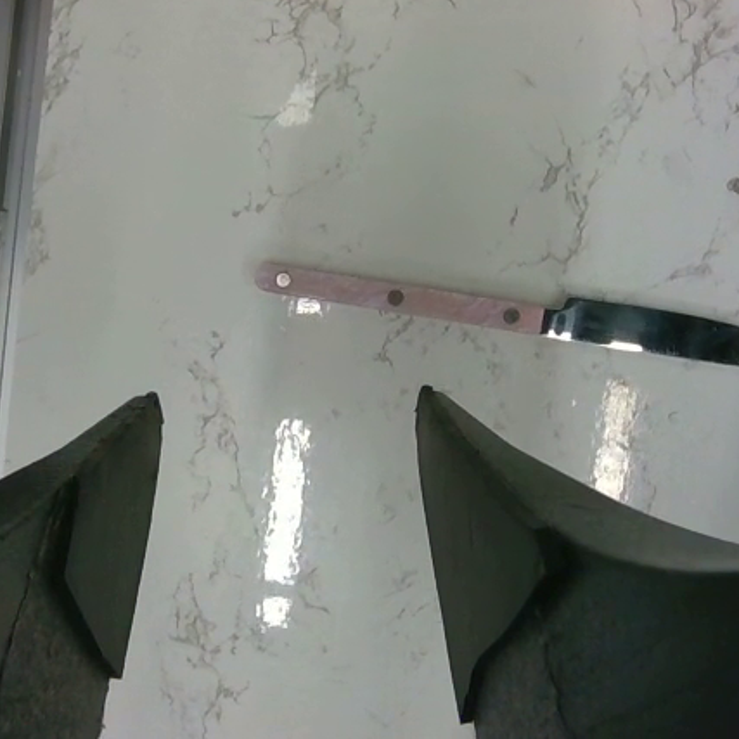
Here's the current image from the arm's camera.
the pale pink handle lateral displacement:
right by 4.7 centimeters
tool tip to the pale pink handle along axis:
10.3 centimeters
